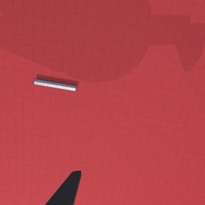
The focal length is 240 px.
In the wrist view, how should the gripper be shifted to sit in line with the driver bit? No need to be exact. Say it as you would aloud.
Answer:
Left: ninety-five millimetres and up: twenty-three millimetres
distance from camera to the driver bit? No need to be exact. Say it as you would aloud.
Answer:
Two hundred thirty-nine millimetres
